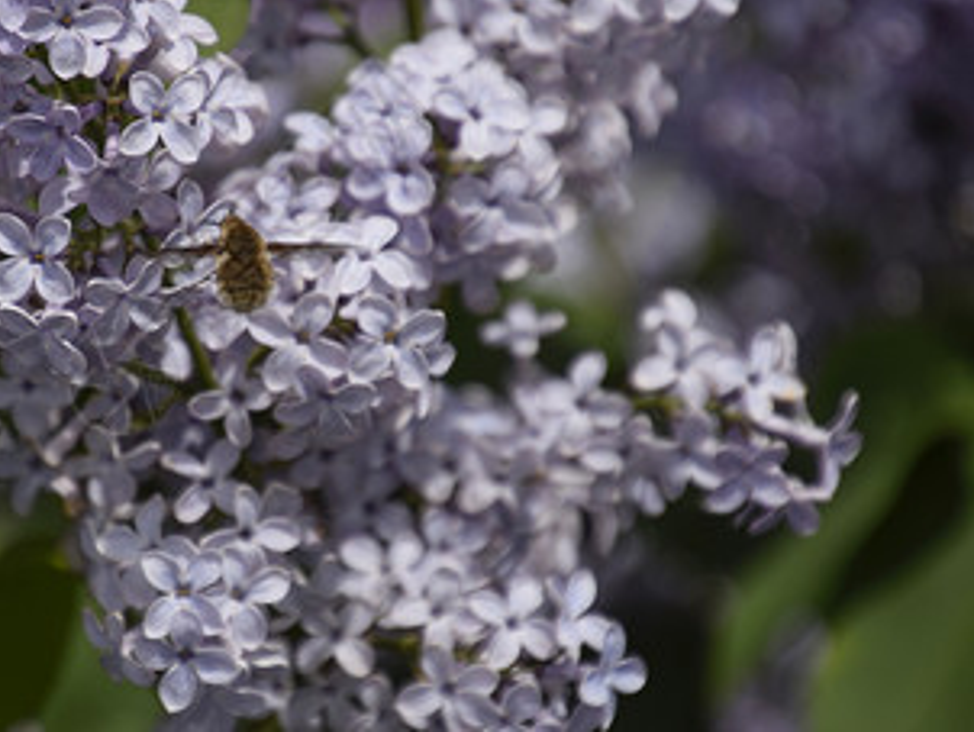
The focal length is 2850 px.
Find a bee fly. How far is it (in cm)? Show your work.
Location: (246, 262)
Edge pixels: (162, 249), (349, 246)
Size in pixels = √((349 − 162)² + (249 − 246)²) = 187 px
Actual size ≈ 2.3 cm
Distance from the camera = focal length × actual size / size in pixels = 2850 × 2.3 / 187 = 35.1 cm
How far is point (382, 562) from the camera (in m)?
0.380
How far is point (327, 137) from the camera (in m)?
0.373
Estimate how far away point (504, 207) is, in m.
0.377
